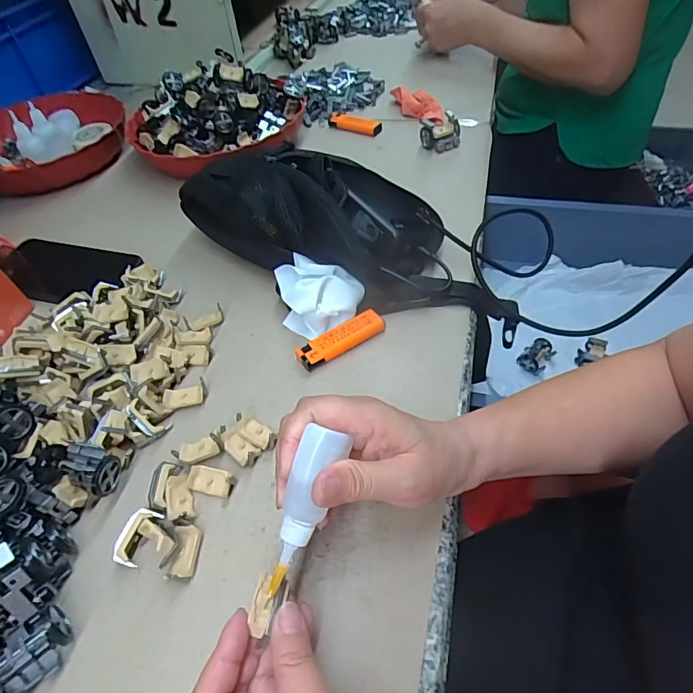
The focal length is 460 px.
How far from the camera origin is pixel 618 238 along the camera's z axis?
2.436 feet

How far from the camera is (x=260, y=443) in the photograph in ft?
1.124

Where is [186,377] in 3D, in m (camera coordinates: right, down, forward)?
(-0.139, 0.027, 0.398)

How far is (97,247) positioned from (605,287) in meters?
0.757

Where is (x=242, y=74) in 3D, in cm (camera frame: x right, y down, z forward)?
(-14.1, -36.9, 62.2)

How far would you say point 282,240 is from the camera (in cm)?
44.2

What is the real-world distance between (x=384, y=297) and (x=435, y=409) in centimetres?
11.7

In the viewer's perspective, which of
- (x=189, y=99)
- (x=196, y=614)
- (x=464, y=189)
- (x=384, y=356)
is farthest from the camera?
(x=464, y=189)

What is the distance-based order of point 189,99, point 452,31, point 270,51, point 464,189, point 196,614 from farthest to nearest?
1. point 270,51
2. point 452,31
3. point 464,189
4. point 189,99
5. point 196,614

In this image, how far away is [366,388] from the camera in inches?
15.00

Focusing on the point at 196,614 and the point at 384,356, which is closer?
the point at 196,614

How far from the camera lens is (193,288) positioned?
47.2cm

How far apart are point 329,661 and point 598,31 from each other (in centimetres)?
78.7

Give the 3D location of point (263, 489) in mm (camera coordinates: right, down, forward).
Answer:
(-59, 101, 326)

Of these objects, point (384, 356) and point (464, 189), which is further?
point (464, 189)

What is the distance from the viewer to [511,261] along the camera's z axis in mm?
815

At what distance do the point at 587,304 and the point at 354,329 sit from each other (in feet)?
1.757

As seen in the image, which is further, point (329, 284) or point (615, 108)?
point (615, 108)

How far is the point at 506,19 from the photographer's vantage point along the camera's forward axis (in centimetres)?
71.6

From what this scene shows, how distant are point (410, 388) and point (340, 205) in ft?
0.596

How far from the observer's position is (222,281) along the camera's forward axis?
0.475 metres

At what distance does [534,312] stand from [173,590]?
2.188 feet

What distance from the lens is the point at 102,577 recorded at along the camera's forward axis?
297 millimetres
